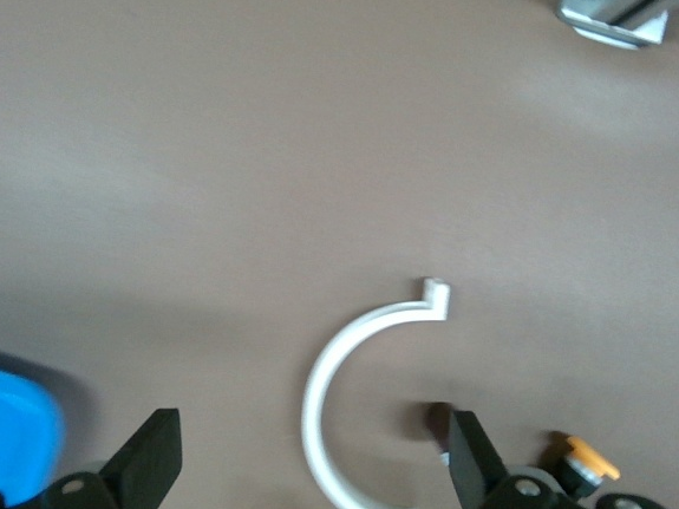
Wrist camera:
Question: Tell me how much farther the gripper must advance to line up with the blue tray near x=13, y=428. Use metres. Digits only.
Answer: 0.144

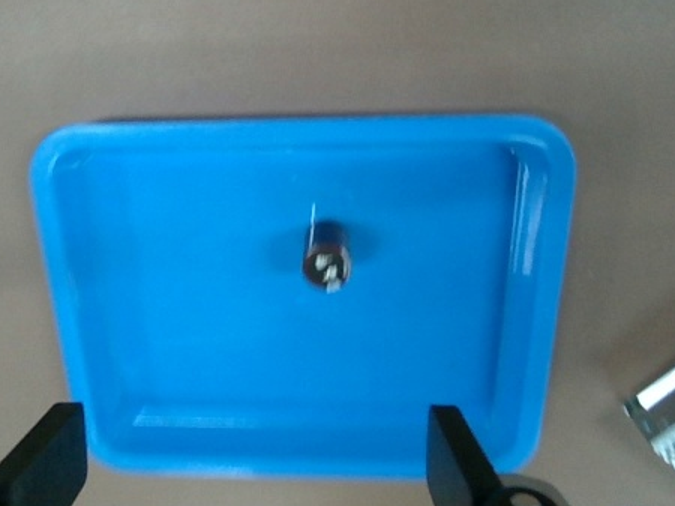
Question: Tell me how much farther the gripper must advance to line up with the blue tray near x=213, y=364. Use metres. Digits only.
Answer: 0.264

